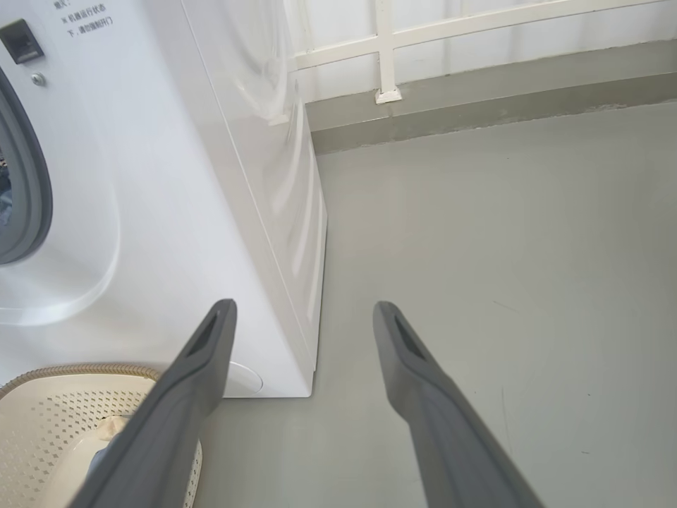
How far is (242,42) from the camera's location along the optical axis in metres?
0.303

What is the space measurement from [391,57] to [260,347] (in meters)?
0.869

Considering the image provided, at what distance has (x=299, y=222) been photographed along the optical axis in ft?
1.554

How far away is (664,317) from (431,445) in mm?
577

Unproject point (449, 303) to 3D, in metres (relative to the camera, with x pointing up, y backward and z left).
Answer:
(-0.076, -0.557, -0.167)

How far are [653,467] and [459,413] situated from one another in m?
0.452

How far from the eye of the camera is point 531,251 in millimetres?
608

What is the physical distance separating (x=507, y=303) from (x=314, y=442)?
336 mm

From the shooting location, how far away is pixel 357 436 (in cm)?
43.0

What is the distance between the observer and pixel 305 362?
42.8 centimetres

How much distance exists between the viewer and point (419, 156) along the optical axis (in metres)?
0.906

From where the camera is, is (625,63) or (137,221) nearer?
(137,221)

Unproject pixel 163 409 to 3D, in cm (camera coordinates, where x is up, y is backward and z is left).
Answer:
(-3.1, -6.4, 3.4)

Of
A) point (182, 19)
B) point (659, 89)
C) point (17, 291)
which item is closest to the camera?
point (182, 19)

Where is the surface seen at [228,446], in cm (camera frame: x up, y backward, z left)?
(-25.3, -44.0, 14.4)

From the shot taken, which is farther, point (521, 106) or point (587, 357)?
point (521, 106)

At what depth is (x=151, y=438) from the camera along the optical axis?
59 mm

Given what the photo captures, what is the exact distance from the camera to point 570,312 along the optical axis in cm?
51.3

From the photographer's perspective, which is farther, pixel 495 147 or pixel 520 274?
pixel 495 147

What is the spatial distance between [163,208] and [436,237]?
1.723 ft

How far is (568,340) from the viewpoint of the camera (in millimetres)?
483

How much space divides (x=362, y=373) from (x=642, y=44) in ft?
3.905

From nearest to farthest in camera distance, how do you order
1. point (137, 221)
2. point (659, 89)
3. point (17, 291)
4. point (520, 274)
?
point (137, 221), point (17, 291), point (520, 274), point (659, 89)
